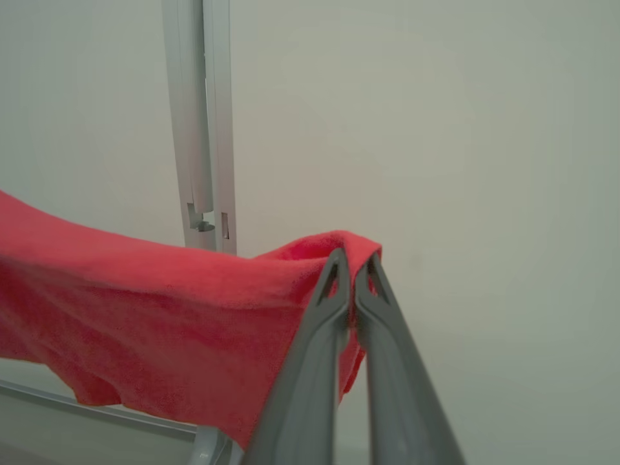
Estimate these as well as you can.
In terms of distance to the camera, which is greater: point (289,279) or point (597,44)?
point (597,44)
how far between point (597,44) and the air before pale wall seen at (540,162)
Report lengths in cm.
12 centimetres
How far back from the lens is point (459,50) in cm?
31 centimetres
Range to the air before pale wall seen at (540,162) in cm?
32 centimetres
For point (0,387) and point (194,31), how much farther from the camera is the first in cm?
25 centimetres
Find the real distance, not the image one, between point (194,31) and point (459,50). Report lengths in cm.
28 centimetres
